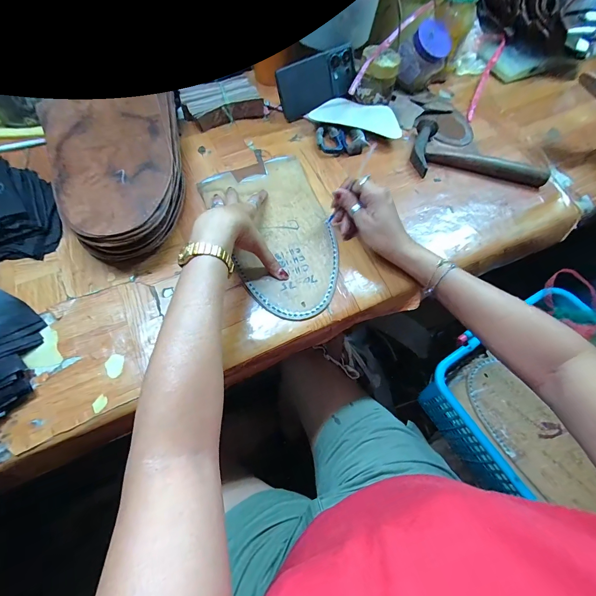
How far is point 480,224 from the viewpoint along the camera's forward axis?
47.6cm

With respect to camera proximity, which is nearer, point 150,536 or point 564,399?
point 150,536

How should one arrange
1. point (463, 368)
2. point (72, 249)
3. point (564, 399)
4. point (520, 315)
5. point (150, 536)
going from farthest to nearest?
1. point (463, 368)
2. point (72, 249)
3. point (520, 315)
4. point (564, 399)
5. point (150, 536)

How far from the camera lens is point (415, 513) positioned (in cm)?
24.5

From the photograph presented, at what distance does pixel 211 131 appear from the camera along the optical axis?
570 millimetres

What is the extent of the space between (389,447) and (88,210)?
54.1 cm

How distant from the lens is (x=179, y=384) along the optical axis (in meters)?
0.253

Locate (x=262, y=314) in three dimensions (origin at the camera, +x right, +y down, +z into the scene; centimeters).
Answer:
(-4.7, 2.2, 40.9)

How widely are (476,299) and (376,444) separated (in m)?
0.273

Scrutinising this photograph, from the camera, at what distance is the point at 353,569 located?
225 millimetres

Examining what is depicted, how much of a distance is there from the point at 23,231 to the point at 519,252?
71.3 centimetres

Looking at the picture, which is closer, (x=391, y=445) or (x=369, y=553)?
(x=369, y=553)

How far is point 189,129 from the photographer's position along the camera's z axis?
57.0 centimetres

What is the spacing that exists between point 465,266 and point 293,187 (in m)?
0.287

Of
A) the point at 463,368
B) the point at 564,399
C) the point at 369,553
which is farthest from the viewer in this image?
the point at 463,368

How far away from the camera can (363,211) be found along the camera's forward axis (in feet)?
1.331

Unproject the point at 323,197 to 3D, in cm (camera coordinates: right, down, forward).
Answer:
(4.0, -15.9, 49.5)

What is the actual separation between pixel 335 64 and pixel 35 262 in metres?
0.590

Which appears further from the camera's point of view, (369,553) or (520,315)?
(520,315)

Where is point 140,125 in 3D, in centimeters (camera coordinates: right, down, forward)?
(-23.9, -26.2, 47.5)

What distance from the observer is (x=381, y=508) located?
27.6 cm

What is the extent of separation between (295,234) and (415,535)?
0.364m

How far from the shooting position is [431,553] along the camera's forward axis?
0.211m
